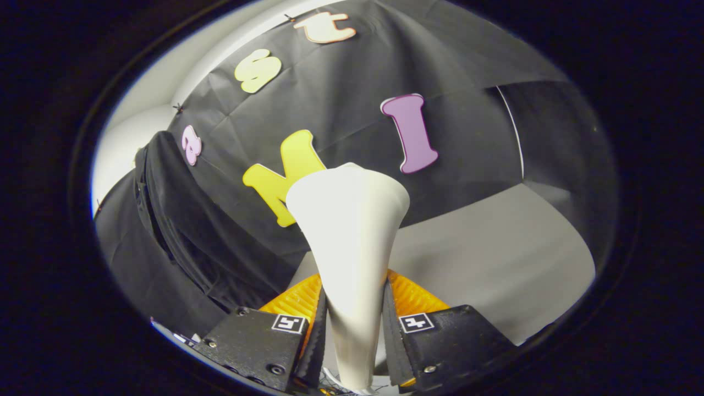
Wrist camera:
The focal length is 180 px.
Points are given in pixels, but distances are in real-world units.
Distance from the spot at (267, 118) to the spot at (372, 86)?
Around 39.8 cm
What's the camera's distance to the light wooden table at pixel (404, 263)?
I can't find the light wooden table in this picture.
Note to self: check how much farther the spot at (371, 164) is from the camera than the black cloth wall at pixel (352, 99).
Around 12.0 cm
